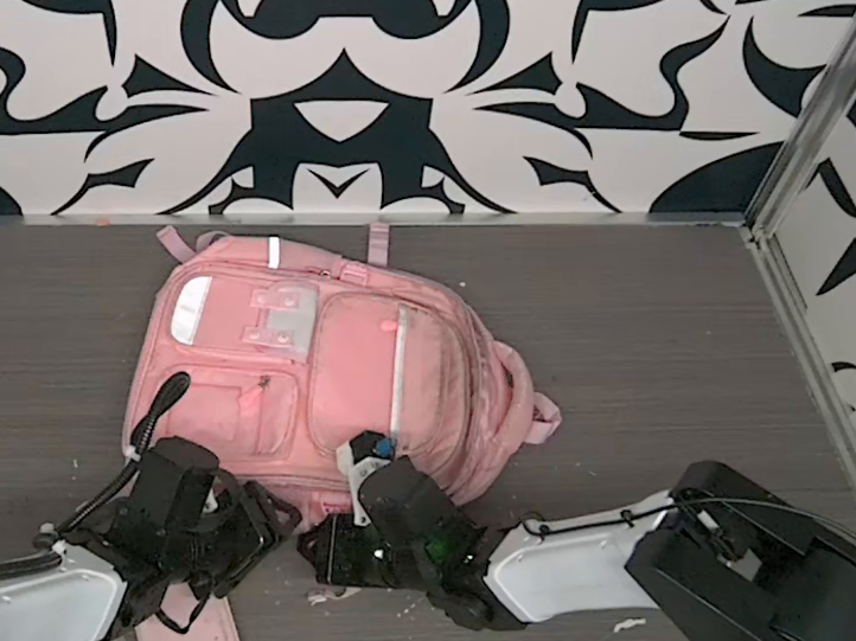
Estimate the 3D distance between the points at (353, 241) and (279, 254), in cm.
12.7
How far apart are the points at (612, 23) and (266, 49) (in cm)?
41.2
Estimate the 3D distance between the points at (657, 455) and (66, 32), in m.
0.842
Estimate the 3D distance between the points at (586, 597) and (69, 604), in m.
0.353
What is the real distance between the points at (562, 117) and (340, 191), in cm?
31.0
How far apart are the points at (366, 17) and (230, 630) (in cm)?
70.0
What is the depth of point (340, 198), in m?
1.268
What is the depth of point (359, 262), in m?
1.176
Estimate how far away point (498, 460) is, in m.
0.967
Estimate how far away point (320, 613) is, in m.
0.895
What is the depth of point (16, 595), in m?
0.537
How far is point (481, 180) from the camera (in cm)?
125.5
